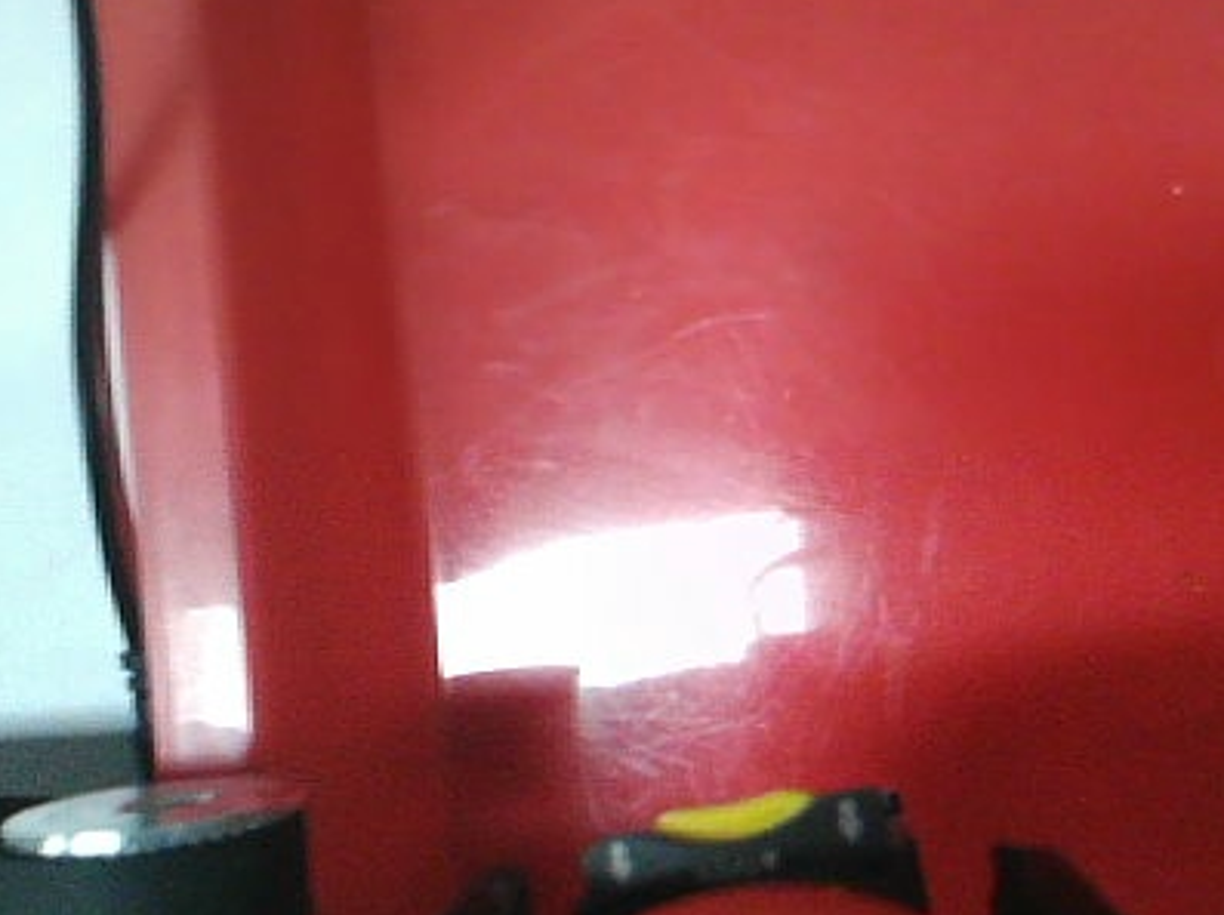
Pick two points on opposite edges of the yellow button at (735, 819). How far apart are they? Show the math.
True size: about 1.1 cm
Edges: (662, 833), (808, 806)
Size in pixels = sqrt((808 - 662)^2 + (833 - 806)^2) = 148 px
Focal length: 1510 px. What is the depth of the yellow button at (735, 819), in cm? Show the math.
Depth = focal length * true size / size in pixels = 1510 * 1.1 / 148 = 11.2 cm
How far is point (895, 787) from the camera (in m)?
0.196
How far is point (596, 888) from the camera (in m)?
0.112
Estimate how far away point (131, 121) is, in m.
0.174
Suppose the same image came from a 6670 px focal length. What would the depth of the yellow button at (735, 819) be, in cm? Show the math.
Depth = focal length * true size / size in pixels = 6670 * 1.1 / 148 = 49.6 cm
